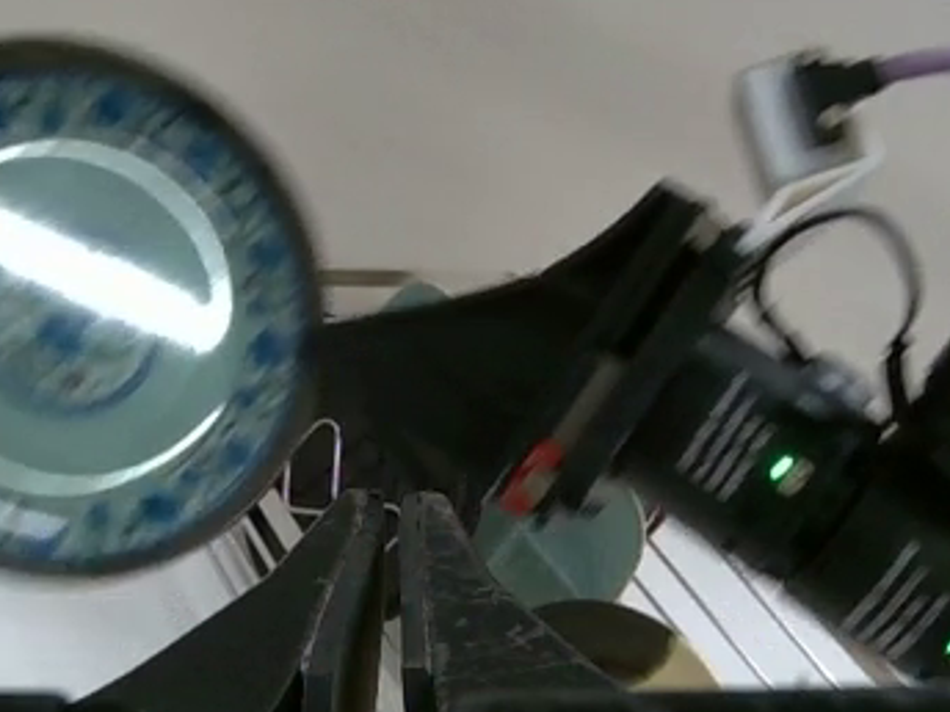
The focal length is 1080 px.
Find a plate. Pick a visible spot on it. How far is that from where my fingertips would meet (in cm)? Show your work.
Where the fingertips would meet: at (387, 511), depth ~ 14.9 cm
Plate: at (56, 315), depth ~ 30.5 cm
Ahead = object depth - fingertip depth = 30.5 - 14.9 = 15.6 cm
Right of the fingertips ~ -10.0 cm
Down from the fingertips ~ -3.8 cm
Total distance = sqrt(ahead**2 + right**2 + down**2) = sqrt(15.6**2 + (-10.0)**2 + (-3.8)**2) = 18.9 cm
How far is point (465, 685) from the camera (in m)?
0.081
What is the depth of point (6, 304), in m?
0.298
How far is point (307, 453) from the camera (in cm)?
56.5
